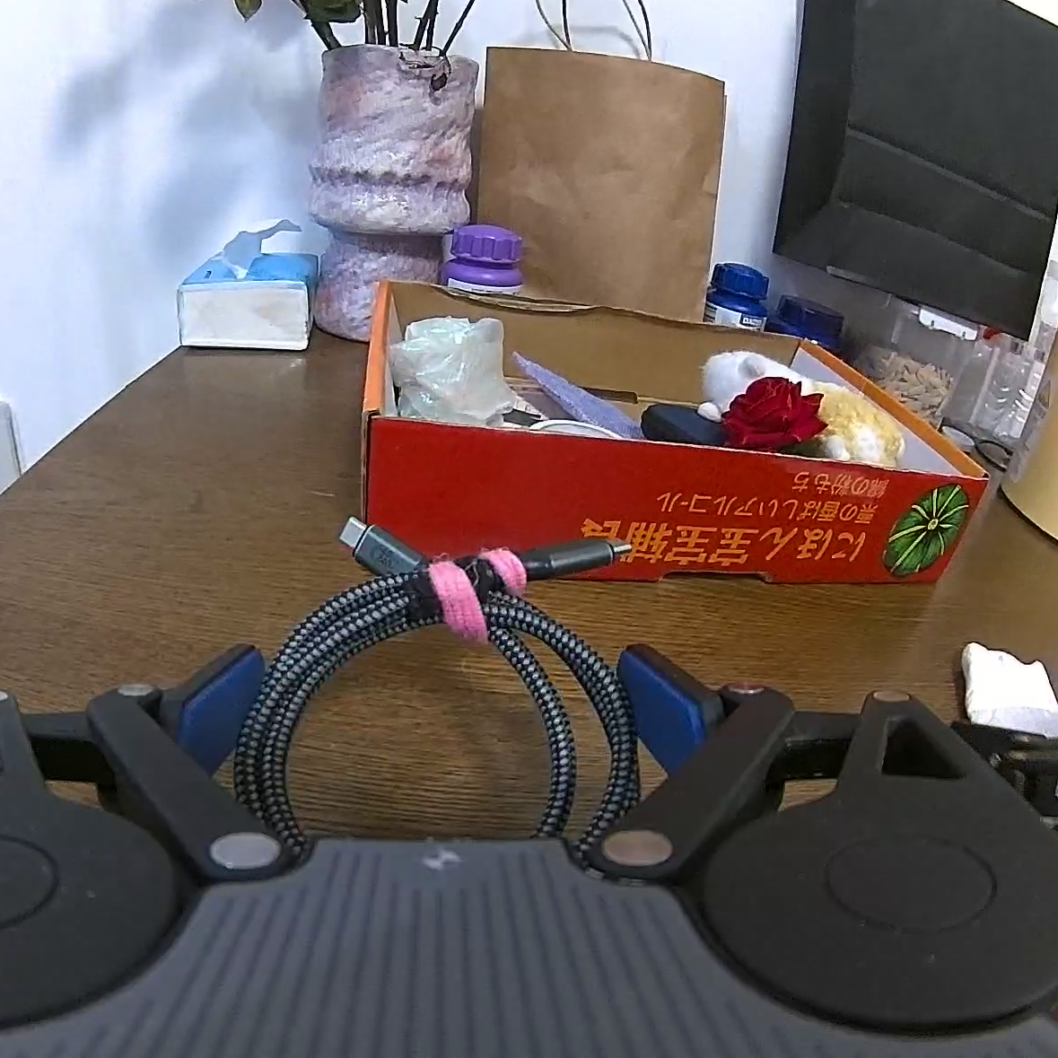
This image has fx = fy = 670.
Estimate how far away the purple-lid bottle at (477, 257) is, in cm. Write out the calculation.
Physical span ≈ 5.6 cm
Edge pixels: (446, 256), (520, 260)
Apparent span = sqrt((520 - 446)^2 + (260 - 256)^2) = 74 px
Distance = focal length * physical span / apparent span = 670 * 5.6 / 74 = 50.7 cm
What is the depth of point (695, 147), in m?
0.46
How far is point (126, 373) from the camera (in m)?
0.69
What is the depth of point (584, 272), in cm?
51.8
